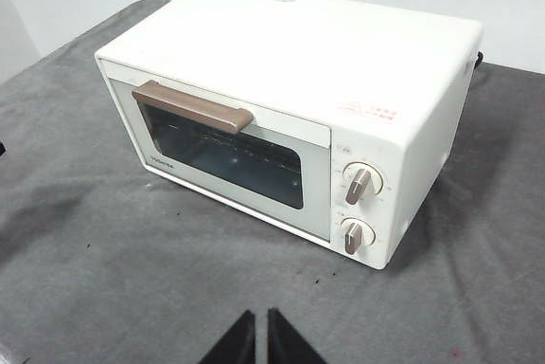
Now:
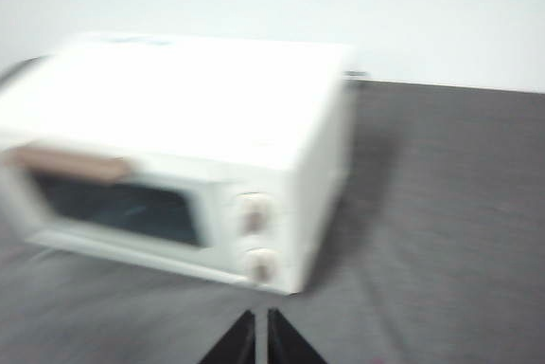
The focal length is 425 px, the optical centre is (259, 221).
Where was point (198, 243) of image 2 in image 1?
[297, 202]
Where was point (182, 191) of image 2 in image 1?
[296, 150]
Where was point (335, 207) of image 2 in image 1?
[438, 192]
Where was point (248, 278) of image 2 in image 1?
[339, 245]
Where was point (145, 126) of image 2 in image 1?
[272, 82]
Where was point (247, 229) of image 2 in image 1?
[348, 198]
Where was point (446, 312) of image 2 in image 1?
[536, 321]
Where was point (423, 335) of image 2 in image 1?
[506, 338]
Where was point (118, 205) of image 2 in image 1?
[230, 152]
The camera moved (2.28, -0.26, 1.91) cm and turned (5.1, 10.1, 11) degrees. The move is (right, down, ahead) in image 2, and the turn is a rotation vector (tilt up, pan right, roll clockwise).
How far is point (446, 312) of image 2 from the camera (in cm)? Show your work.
In image 1: (536, 321)
Lens distortion: small
Without the rotation = (536, 321) rotated by (-5.1, -10.1, -11) degrees = (459, 306)
Shift in x = 459 - 446 = 13 px
Pixels from centre = 459 - 259 = 200 px
Depth = (focal length * move right - pixels from centre * move ahead) / shift = (425 * 2.28 - 200 * 1.91) / 13 = (969 - 382) / 13 = 587 / 13 = 45.2 cm
